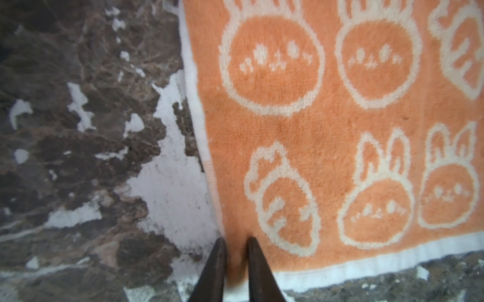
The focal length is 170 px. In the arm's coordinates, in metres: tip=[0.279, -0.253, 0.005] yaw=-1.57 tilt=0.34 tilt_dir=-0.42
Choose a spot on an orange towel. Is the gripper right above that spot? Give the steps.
Orange towel: pixel (336, 99)
Where the gripper would land: (233, 247)
Error right in the picture ≈ 0.055 m
Error up in the picture ≈ 0.076 m
Picture right, in the arm's axes = (cos(yaw), sin(yaw)) = (cos(-1.57), sin(-1.57)) = (0.001, -1.000)
Picture up, in the arm's axes = (-sin(yaw), cos(yaw)) = (1.000, 0.001)
Move = error right · picture right + error up · picture up = 0.055 · (0.001, -1.000) + 0.076 · (1.000, 0.001) = (0.076, -0.055) m
Goal = tip + move = (0.279, -0.253) + (0.076, -0.055) = (0.355, -0.308) m
Distance to move = √(0.076² + (-0.055)²) = 0.094 m
Lined up (within 0.02 m)? 0.094 ≥ 0.02, so no
